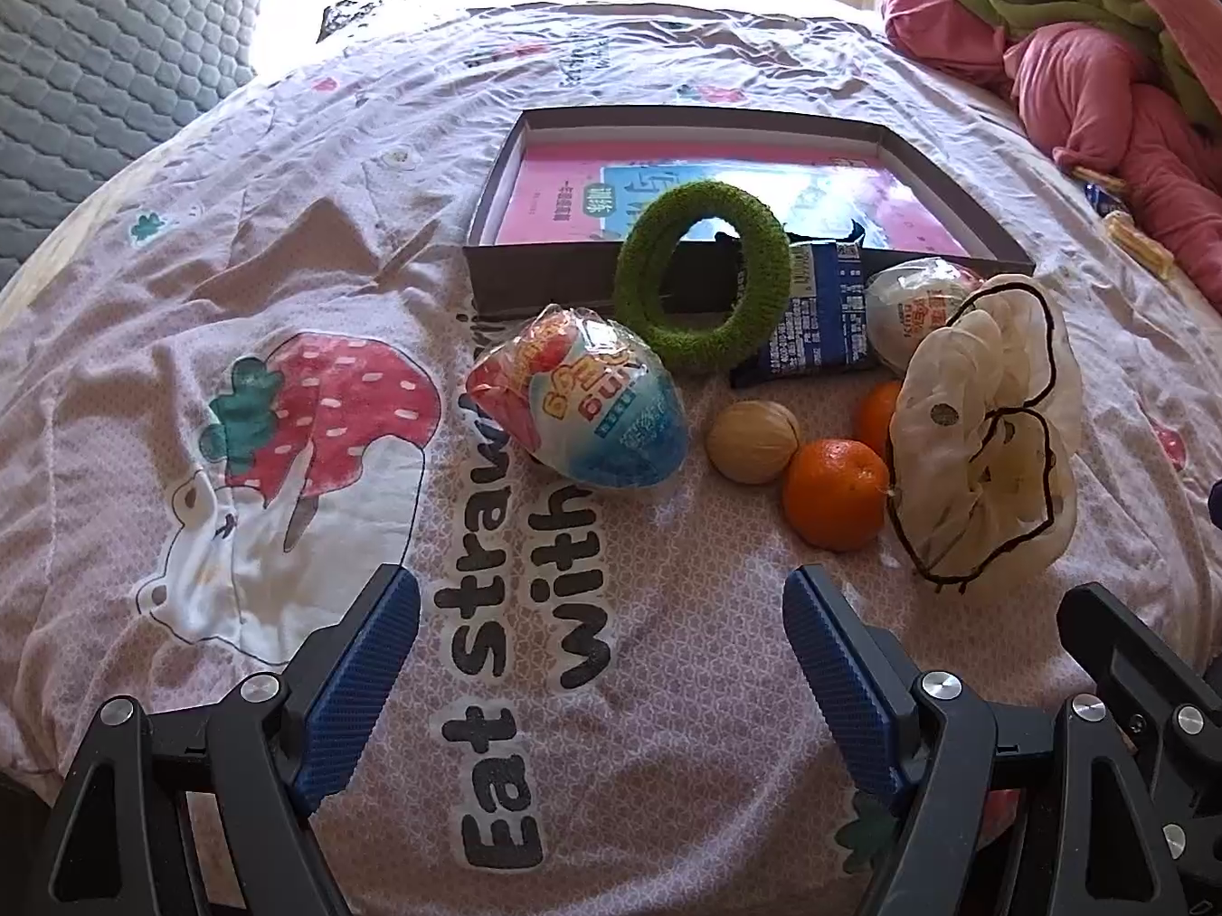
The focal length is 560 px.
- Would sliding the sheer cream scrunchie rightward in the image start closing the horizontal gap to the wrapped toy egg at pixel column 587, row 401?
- no
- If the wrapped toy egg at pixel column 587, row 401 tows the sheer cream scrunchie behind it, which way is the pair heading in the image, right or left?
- left
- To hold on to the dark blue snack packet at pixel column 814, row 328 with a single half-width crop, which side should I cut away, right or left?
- left
